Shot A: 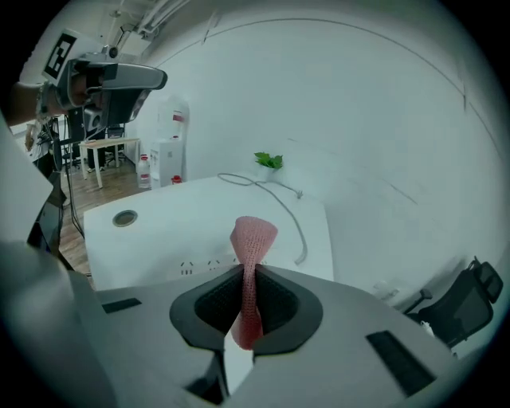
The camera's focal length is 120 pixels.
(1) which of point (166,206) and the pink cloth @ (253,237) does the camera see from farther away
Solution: Point (166,206).
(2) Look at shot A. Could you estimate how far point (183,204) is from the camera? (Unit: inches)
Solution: Approximately 13.2 in.
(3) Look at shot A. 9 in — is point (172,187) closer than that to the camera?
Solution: No.
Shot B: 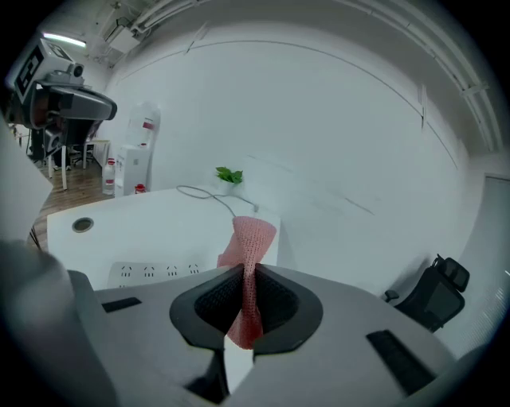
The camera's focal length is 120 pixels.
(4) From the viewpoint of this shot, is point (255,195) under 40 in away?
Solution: Yes.
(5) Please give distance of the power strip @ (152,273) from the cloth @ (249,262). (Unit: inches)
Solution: Approximately 7.9 in.
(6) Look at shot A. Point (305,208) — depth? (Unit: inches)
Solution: Approximately 22.5 in.
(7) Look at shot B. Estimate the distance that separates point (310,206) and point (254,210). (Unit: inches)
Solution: Approximately 14.6 in.
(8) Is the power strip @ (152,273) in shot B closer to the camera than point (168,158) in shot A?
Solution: Yes.
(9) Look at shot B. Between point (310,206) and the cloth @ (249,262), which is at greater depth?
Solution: Point (310,206).
